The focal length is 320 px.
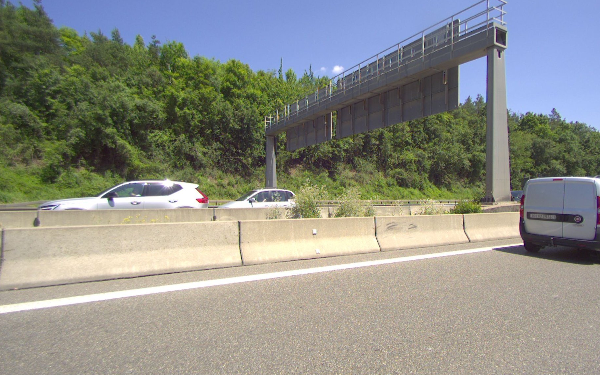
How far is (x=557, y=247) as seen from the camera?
7.01 metres

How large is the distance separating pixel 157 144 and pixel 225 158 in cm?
689

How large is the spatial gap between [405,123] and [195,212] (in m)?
46.6

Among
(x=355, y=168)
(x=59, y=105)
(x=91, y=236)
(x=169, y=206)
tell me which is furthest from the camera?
(x=355, y=168)

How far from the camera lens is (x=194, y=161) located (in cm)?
3542

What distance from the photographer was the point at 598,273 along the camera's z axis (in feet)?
19.5

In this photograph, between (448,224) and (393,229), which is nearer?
(393,229)

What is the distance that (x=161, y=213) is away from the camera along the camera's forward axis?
25.2 ft

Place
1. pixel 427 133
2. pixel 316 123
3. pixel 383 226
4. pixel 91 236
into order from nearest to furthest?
pixel 91 236 → pixel 383 226 → pixel 316 123 → pixel 427 133

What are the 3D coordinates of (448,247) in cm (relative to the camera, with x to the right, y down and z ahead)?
(387, 150, 840)

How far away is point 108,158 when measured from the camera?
30.9 metres

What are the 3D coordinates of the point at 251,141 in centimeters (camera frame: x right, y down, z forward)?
(-541, -495, 3636)

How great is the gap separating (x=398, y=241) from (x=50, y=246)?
7.11 m

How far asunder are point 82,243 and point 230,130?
1330 inches

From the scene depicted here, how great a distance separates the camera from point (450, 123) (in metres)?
55.1

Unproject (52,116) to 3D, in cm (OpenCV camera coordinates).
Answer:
(-2165, -599, 2889)

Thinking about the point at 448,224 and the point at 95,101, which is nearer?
the point at 448,224

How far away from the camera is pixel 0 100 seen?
29413 mm

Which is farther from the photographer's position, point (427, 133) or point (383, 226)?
point (427, 133)

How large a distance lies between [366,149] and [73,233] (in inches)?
1770

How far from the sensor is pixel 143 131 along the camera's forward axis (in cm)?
3193

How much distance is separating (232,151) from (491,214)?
30737 millimetres

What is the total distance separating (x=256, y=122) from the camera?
36989mm
